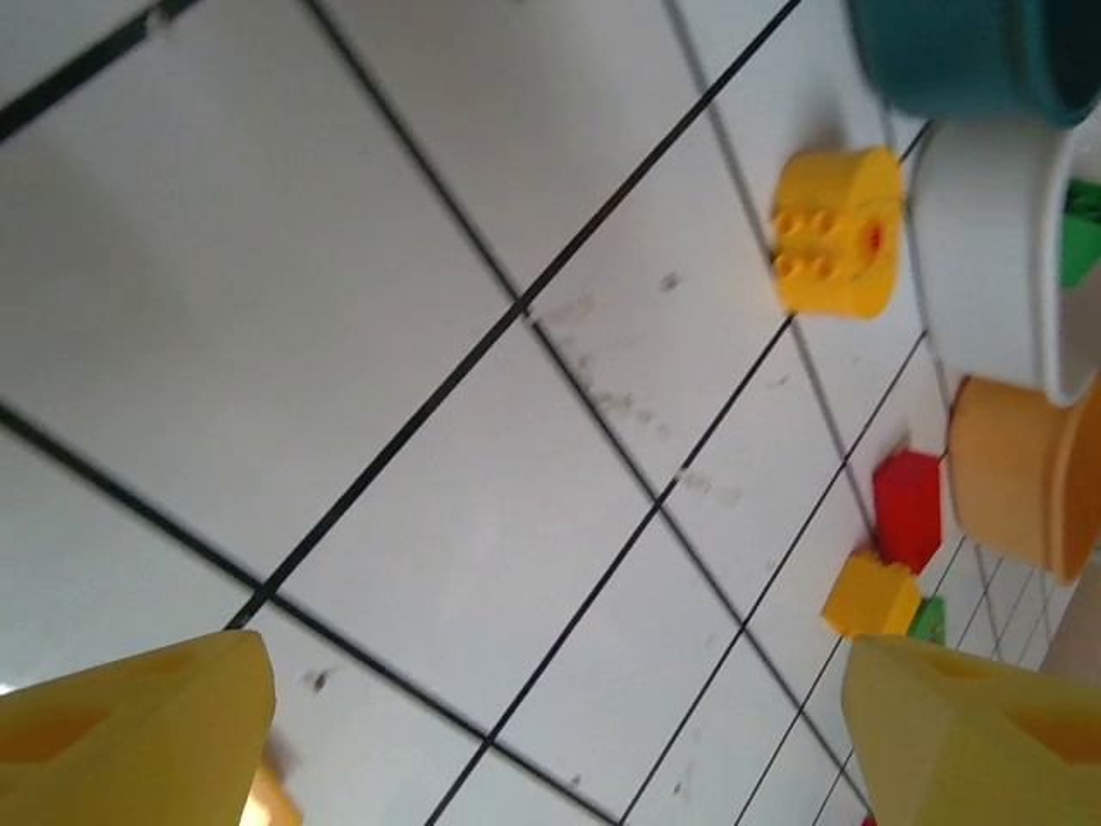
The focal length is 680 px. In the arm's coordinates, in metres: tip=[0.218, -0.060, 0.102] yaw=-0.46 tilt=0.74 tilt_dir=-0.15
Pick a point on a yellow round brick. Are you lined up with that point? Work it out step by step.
Yellow round brick: pixel (838, 229)
Spot straight below the gripper: (296, 485)
Offset right in the image ≈ 0.187 m
Offset up in the image ≈ 0.060 m
Image right, in the arm's axes = (cos(yaw), sin(yaw)) = (cos(-0.46), sin(-0.46)) = (0.896, -0.444)
Image up, in the arm's axes = (-sin(yaw), cos(yaw)) = (0.444, 0.896)
Move = offset right × image right + offset up × image up = 0.187 × (0.896, -0.444) + 0.060 × (0.444, 0.896) = (0.194, -0.029) m
Target = tip + move = (0.218, -0.060) + (0.194, -0.029) = (0.412, -0.089) m
Distance to move = √(0.194² + (-0.029)²) = 0.196 m
Lined up (within 0.02 m)? 0.196 ≥ 0.02, so no
